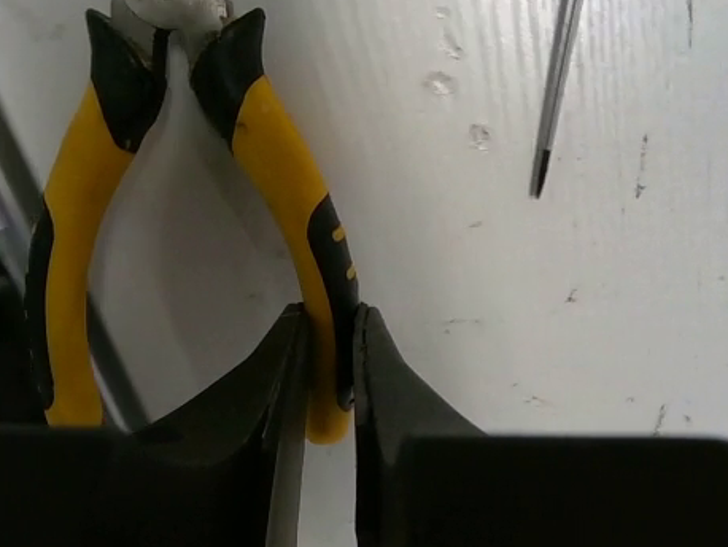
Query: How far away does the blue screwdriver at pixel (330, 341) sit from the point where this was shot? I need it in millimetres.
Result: I'd need a view that shows the blue screwdriver, and this one doesn't.
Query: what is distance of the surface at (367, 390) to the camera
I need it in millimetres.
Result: Approximately 94 mm.
